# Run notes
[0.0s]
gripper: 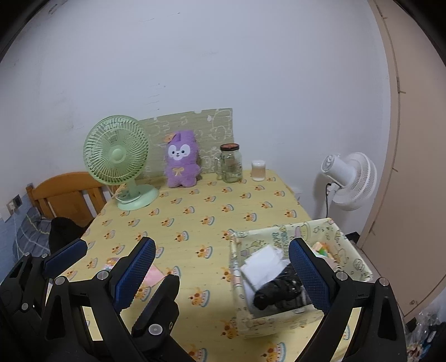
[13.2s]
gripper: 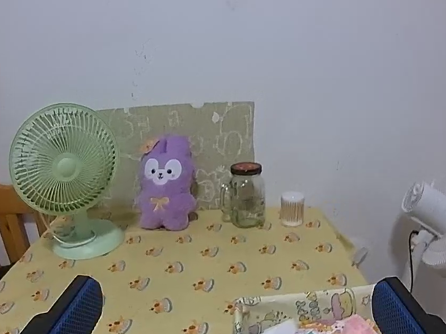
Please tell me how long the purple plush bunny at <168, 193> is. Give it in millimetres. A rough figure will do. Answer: 228
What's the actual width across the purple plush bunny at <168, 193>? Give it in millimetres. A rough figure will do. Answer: 130
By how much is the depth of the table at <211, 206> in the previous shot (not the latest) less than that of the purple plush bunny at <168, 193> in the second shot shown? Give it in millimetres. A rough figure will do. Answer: 207
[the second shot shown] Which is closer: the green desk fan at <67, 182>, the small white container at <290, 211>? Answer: green desk fan
